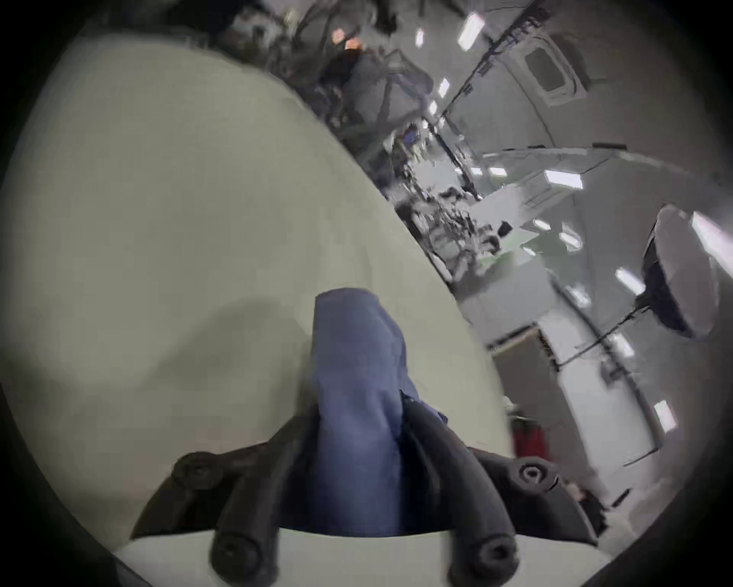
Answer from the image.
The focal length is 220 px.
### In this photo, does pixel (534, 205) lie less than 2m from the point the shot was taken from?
no

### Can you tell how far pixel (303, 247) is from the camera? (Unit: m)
Roughly 0.234m.

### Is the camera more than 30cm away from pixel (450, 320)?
yes

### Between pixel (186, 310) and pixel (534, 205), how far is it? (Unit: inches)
I get 271.8in.

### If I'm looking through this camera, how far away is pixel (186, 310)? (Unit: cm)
10.0cm from the camera.

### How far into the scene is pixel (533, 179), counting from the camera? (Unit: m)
4.215m or so.

